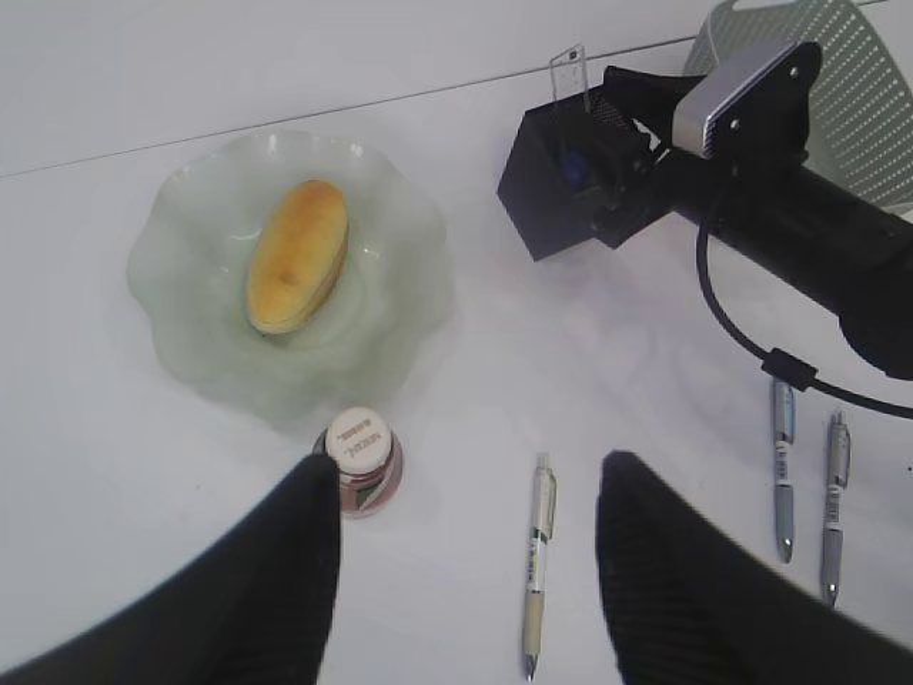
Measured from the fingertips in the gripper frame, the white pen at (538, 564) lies 5 centimetres right, 26 centimetres down and 29 centimetres forward.
